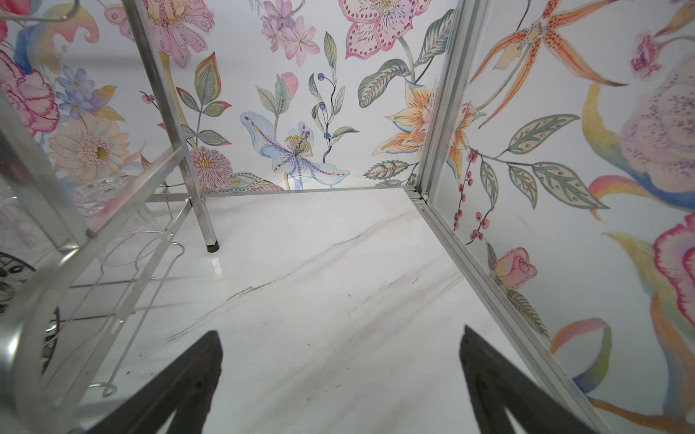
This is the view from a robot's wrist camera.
The point at (536,120) is at a depth of 30.9 centimetres.
In this image, the point at (545,113) is behind the point at (225,337) by roughly 4.1 centimetres.
The picture puts the point at (540,170) at a depth of 30.8 centimetres.
Of the point at (71,85) and the point at (366,396), the lower depth value goes to the point at (366,396).
The camera is separated from the point at (315,128) by 49.5 centimetres.
The point at (540,170) lies at a distance from the point at (366,396) of about 32.0 centimetres.
